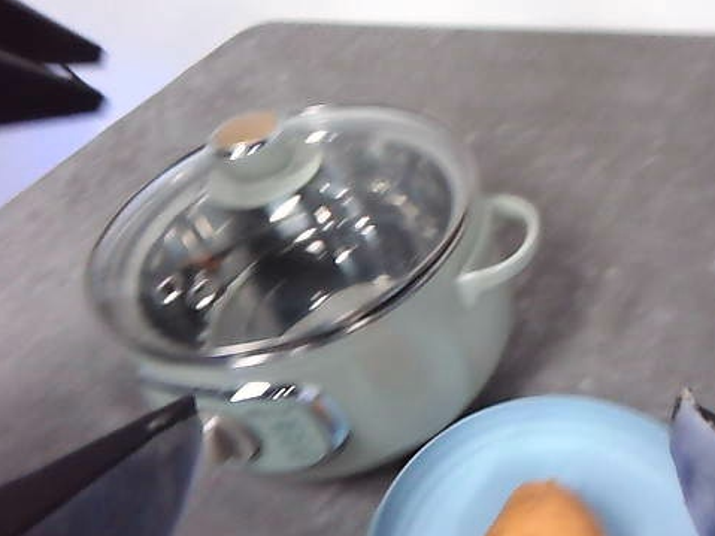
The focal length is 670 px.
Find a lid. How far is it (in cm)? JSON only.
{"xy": [272, 238], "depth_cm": 50.6}
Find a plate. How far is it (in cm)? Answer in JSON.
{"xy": [603, 450], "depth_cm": 39.8}
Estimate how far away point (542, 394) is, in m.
0.45
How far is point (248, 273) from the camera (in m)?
0.51
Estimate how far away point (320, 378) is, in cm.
34.4
